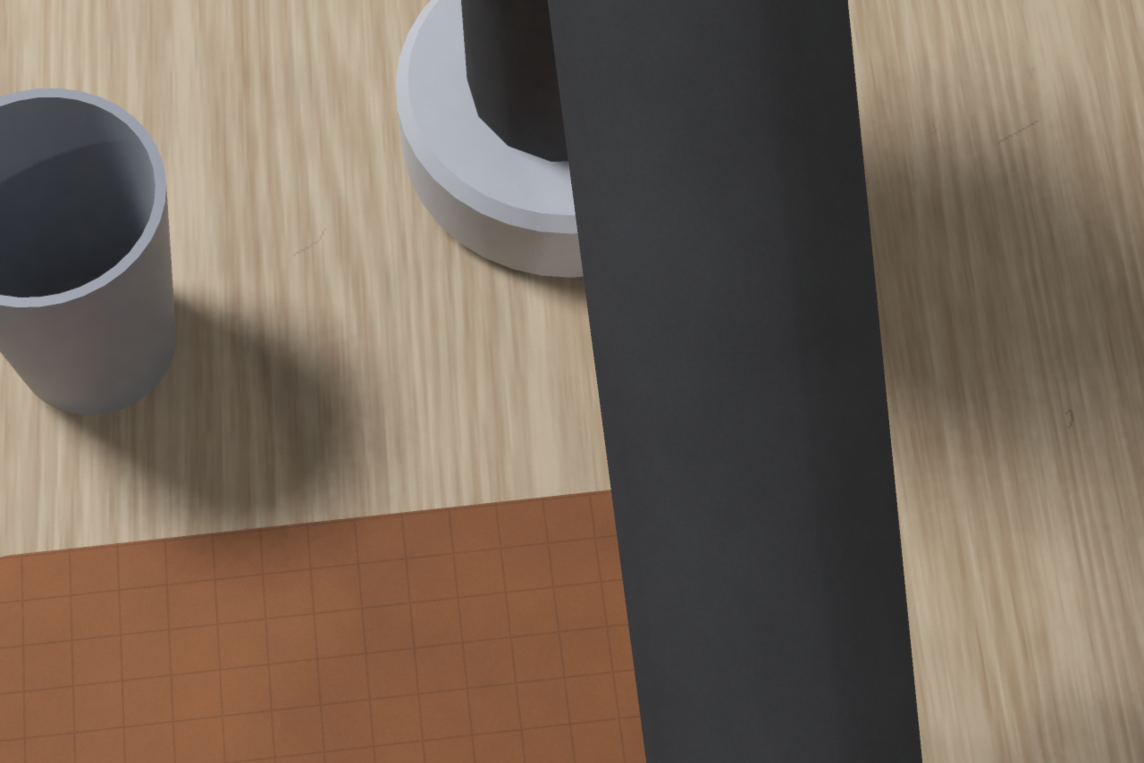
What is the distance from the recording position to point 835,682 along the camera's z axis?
510 mm

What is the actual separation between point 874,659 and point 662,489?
60 millimetres

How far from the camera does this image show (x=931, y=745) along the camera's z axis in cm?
67.7

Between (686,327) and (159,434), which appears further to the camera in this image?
(159,434)

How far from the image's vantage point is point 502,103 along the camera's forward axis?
70.6 centimetres

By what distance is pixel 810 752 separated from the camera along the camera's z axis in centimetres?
51.3

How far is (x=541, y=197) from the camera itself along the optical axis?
2.351 ft

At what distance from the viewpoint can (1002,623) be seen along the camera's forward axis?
69.3 cm

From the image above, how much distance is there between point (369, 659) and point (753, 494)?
0.22m

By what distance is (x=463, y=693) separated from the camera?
683 mm

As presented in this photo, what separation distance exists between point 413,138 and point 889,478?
260mm

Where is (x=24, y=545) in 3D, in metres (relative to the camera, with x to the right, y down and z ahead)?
(-0.161, 0.048, 0.705)

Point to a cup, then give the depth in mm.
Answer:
(72, 236), 723 mm

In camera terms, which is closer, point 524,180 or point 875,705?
point 875,705

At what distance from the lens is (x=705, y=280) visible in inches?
19.17

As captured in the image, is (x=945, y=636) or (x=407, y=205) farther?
(x=407, y=205)

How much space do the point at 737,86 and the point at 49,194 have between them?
29.5 cm

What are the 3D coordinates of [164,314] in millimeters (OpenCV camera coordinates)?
(-119, -19, 698)
